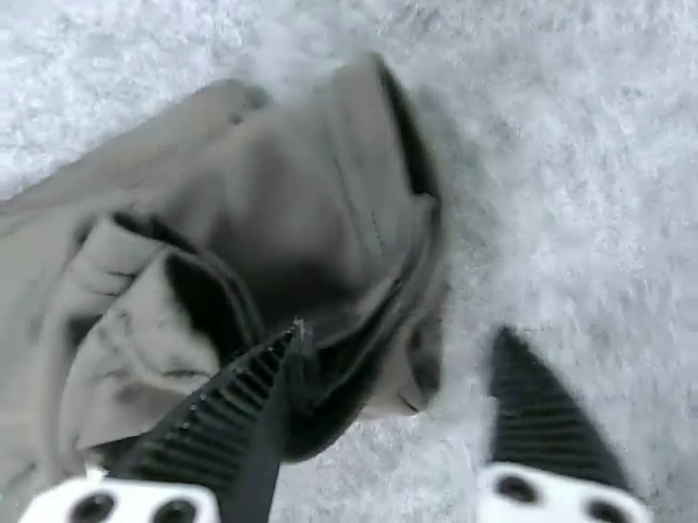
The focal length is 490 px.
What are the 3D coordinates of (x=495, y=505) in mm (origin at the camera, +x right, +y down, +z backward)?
(23, 36, -72)

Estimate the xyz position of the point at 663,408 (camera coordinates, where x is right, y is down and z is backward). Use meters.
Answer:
(0.141, 0.065, -0.213)

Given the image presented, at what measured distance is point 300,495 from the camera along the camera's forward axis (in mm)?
218

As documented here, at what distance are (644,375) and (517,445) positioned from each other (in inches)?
6.34

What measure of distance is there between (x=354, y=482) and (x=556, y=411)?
14.6cm

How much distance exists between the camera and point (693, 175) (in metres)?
0.197

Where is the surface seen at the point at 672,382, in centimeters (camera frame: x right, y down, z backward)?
(14.3, 5.4, -21.2)

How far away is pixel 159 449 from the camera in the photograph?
85 millimetres

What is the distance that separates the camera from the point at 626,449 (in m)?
0.216

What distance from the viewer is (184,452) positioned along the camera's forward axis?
85mm

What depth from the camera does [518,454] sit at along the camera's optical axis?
0.083 metres

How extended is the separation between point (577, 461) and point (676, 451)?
0.182 m

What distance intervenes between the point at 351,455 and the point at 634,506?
157mm

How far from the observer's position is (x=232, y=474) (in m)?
0.082

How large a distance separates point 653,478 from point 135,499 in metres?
0.233

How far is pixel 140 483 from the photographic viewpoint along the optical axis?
7.6 centimetres

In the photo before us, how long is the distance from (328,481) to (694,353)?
16.5 cm

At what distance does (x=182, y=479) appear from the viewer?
0.262 feet
